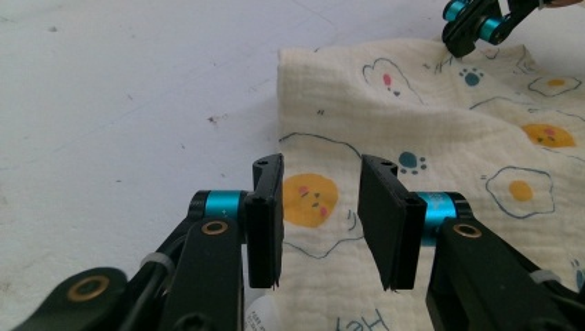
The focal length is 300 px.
what depth is point column 518, row 35 at
Report lengths in cm. Just the number.
=> 32.2
Going by depth from the camera, is point column 14, row 237 the nearer one relative to point column 562, row 22? (Y/N)
=> Y.
Point column 247, row 84 and point column 436, row 26: how much farther off is the second one (cm)? Just the number.
=> 9.2
